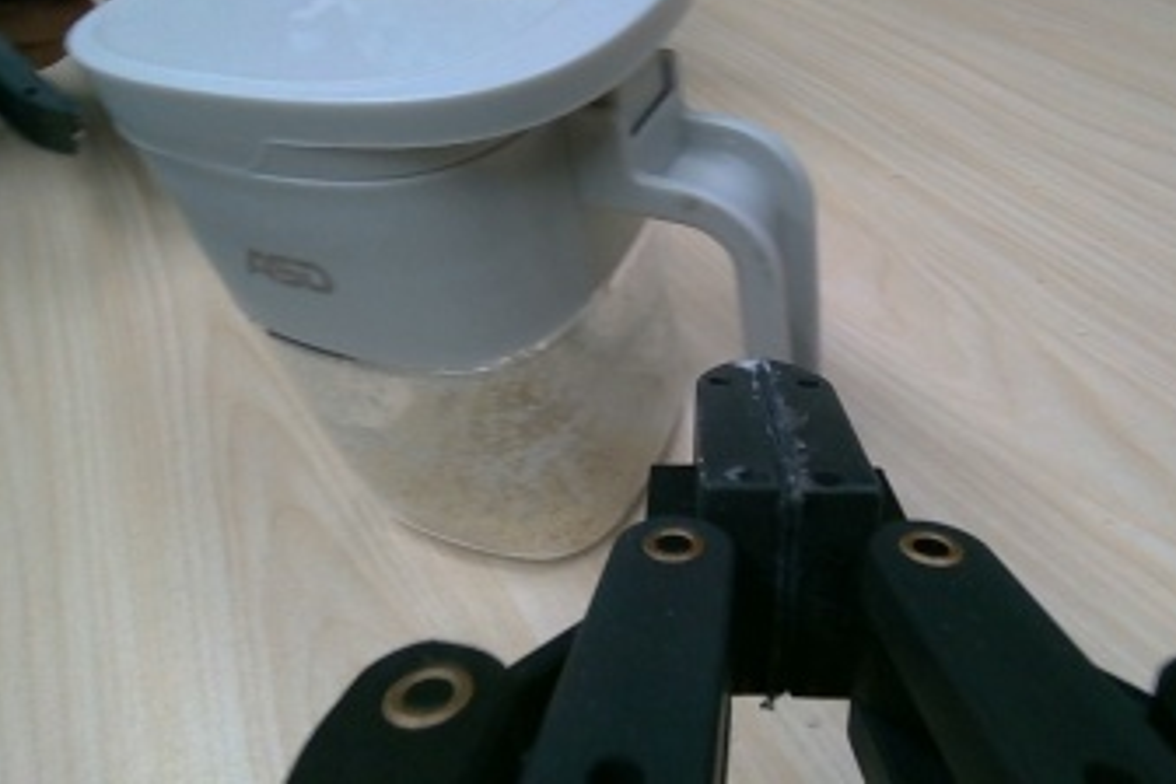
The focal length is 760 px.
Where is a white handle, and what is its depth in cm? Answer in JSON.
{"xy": [673, 162], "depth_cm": 12.2}
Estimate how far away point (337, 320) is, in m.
0.119
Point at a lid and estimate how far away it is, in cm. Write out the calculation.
Position in the image: (232, 36)
Opposite edges: (71, 45), (659, 45)
Size in pixels = 659 - 71 = 588 px
Real size: about 8.2 cm
Depth = focal length * real size / size in pixels = 760 * 8.2 / 588 = 10.6 cm
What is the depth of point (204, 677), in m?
0.161
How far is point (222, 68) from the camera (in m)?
0.099
